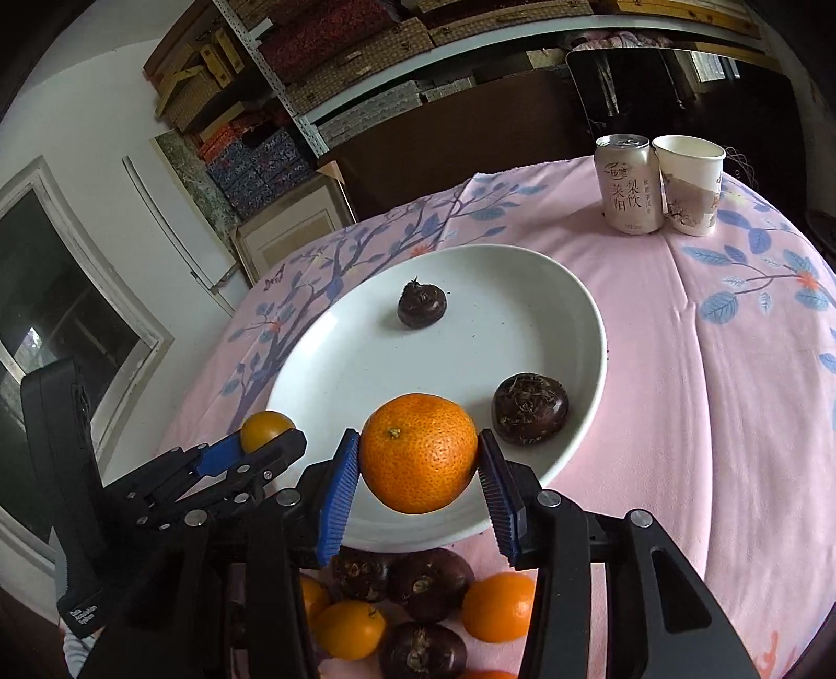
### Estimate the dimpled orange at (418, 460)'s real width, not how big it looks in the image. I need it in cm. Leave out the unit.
4.1

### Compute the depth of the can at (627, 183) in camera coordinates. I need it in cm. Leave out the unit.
20.7

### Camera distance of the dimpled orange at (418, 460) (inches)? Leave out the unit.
3.9

